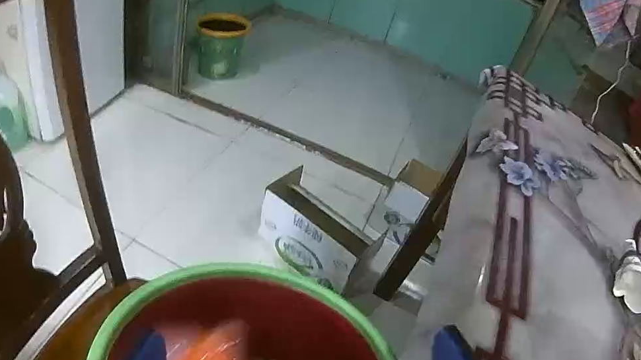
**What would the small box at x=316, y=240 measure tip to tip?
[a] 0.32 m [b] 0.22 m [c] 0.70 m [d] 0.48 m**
a

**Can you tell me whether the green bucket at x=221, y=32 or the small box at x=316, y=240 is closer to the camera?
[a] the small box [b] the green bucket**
a

